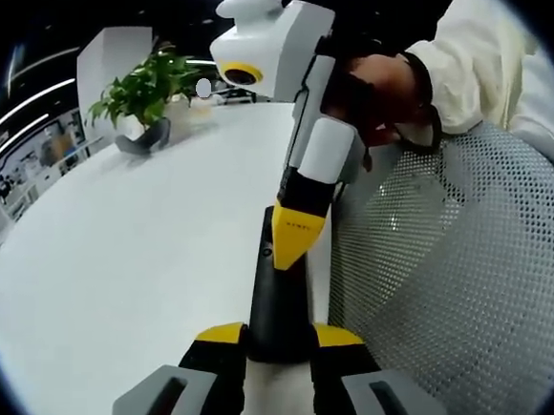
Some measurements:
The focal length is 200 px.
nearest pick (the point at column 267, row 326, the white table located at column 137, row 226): The point at column 267, row 326
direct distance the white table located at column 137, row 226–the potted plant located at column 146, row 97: 17.3 inches
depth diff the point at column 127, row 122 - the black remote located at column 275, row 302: 14.5 inches
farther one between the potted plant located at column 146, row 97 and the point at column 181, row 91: The point at column 181, row 91
